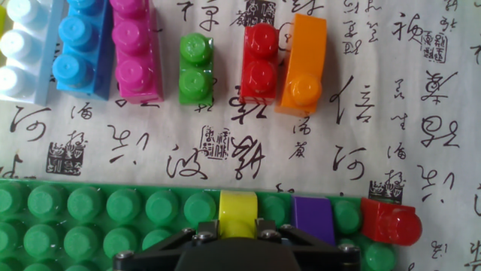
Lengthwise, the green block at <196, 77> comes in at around 0.06 meters.
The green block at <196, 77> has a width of 0.03 meters.
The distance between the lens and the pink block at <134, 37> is 0.28 meters.
